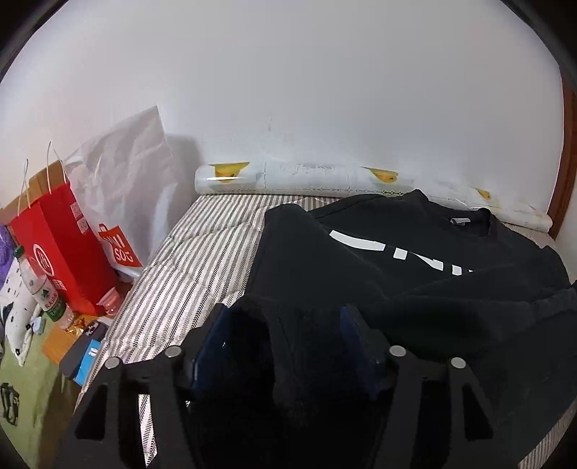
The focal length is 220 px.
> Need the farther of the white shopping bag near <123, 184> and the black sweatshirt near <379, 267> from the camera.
That would be the white shopping bag.
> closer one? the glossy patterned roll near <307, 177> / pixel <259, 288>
Pixel <259, 288>, by the look of it.
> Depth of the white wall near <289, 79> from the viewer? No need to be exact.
The camera is 27 centimeters from the white wall near <289, 79>.
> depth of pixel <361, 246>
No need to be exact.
Its depth is about 20 centimeters.
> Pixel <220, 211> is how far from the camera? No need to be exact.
Somewhere near 29 centimeters.
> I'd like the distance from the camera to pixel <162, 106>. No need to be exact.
Maybe 29 centimeters.
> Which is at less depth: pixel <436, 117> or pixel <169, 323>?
That would be pixel <169, 323>.
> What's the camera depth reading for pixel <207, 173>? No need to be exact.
Roughly 32 centimeters.
